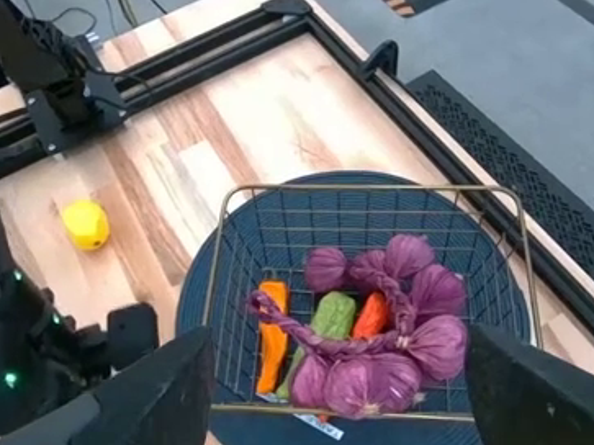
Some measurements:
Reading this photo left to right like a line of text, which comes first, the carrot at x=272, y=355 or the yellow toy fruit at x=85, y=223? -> the yellow toy fruit
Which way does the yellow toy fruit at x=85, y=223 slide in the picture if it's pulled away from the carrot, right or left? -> left
